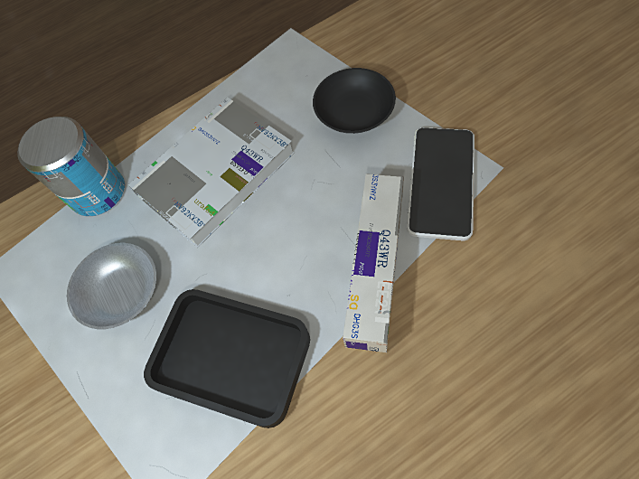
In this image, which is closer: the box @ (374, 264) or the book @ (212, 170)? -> the box
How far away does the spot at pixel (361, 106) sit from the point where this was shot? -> 66.4cm
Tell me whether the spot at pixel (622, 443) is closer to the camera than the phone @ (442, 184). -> yes
